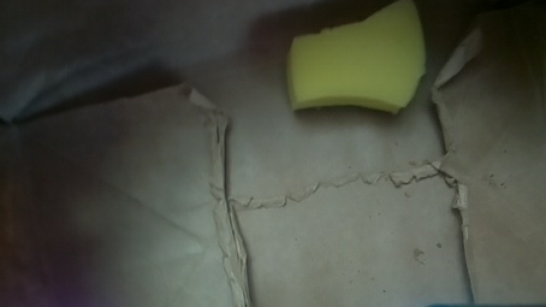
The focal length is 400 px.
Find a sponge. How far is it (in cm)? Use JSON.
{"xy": [367, 63], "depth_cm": 16.0}
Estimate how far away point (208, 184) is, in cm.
18.7
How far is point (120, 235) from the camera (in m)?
0.19
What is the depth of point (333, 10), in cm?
18.3
